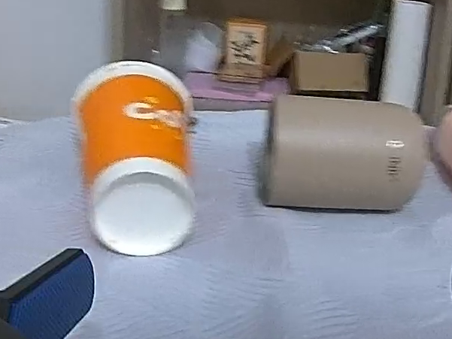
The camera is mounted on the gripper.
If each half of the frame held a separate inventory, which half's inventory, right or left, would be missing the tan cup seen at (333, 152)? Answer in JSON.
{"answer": "left"}
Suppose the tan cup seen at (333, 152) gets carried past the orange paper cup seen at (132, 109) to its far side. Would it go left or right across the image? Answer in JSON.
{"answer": "left"}
